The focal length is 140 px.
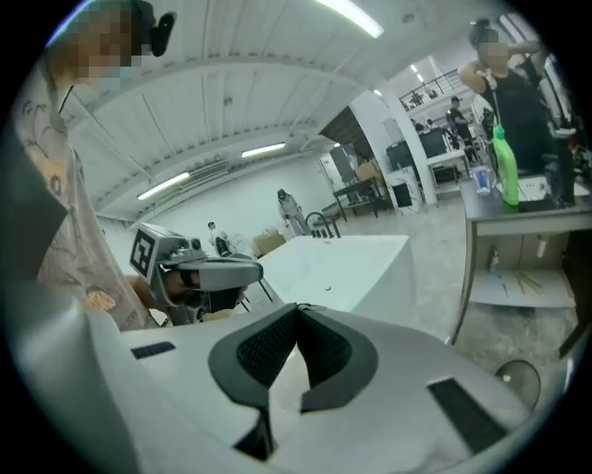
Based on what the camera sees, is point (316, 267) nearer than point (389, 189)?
Yes

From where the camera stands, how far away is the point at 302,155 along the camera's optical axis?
451.8cm

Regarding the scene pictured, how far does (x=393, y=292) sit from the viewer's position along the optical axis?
0.608 meters

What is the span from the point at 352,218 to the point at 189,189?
4.413 m

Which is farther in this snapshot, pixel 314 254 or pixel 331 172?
pixel 331 172

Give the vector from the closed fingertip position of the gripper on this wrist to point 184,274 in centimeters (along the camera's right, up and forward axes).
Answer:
(-14.5, 0.0, 5.1)

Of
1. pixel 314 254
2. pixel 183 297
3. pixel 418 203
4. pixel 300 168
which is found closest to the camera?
pixel 183 297

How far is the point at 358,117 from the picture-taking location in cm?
249.9

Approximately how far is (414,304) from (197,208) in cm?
461.1

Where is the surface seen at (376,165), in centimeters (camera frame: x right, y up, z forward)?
(181.9, 161.3, 275.6)

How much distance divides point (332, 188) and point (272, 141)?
261.1cm

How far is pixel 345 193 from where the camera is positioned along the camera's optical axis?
3.202m

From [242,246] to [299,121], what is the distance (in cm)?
374.8

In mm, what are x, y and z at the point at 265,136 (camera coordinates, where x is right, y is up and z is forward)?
(-717, 2269, 2774)

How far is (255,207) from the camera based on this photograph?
4.103 meters

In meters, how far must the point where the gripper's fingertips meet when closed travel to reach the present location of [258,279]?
0.090

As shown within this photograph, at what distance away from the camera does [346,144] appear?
134.60 inches

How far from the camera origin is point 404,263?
0.657 m

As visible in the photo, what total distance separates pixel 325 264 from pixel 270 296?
1.250 meters

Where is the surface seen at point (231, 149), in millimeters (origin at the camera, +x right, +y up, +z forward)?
(-1570, 2096, 2913)

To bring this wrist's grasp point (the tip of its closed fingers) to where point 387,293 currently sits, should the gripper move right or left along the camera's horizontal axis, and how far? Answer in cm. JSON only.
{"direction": "right", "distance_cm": 44.3}

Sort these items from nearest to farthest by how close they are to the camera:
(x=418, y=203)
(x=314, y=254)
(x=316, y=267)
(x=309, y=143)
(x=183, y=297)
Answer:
(x=183, y=297)
(x=316, y=267)
(x=314, y=254)
(x=418, y=203)
(x=309, y=143)

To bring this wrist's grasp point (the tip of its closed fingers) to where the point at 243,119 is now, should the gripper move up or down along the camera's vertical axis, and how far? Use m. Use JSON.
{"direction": "up", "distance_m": 2.278}

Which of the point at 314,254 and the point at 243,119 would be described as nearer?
the point at 314,254

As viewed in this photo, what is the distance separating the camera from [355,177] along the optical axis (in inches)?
129.81

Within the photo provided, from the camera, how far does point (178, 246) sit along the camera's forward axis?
0.601ft
